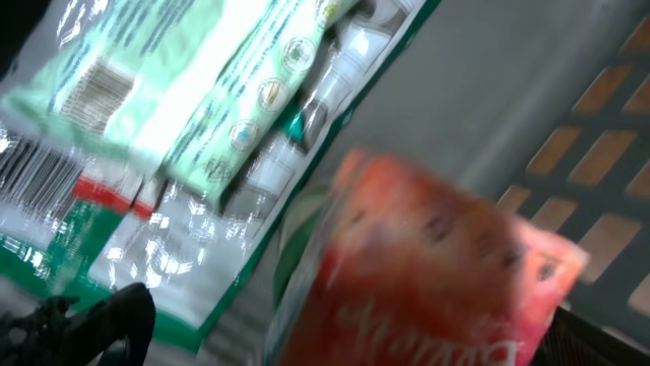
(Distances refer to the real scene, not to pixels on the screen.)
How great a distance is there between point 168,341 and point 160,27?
5.71 inches

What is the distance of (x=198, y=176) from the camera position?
13.0 centimetres

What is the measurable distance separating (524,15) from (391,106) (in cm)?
8.2

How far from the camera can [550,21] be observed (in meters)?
0.167

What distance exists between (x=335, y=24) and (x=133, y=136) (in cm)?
9.5

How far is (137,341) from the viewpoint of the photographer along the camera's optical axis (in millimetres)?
85

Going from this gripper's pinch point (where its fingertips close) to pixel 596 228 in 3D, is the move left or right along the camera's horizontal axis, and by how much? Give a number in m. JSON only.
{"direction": "right", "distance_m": 0.103}

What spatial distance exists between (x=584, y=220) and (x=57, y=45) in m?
0.227

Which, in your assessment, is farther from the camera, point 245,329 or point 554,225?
point 245,329

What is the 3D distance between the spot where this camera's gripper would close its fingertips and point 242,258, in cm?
7.7

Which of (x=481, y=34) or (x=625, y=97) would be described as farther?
(x=481, y=34)

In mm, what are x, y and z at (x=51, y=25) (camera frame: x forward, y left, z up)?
(137, 116, 66)

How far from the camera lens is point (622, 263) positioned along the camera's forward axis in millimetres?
112

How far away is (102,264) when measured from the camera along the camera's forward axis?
0.505 feet

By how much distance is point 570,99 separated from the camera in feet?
0.537

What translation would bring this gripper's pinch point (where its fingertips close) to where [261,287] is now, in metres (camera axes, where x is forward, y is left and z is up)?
(0.074, 0.032, -0.020)

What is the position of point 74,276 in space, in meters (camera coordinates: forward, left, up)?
(0.154, 0.118, -0.043)

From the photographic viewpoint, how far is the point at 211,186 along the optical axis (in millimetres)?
133

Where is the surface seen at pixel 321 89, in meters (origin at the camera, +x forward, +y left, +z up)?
(0.149, 0.002, 0.042)

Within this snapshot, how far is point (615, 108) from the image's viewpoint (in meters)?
0.142

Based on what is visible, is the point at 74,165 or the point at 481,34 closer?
the point at 74,165

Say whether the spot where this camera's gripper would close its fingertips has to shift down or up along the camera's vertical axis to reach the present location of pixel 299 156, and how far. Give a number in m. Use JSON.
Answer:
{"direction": "up", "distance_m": 0.047}

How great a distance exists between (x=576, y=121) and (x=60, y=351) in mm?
202

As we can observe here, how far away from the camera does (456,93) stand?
0.167m

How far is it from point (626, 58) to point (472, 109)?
0.228 feet
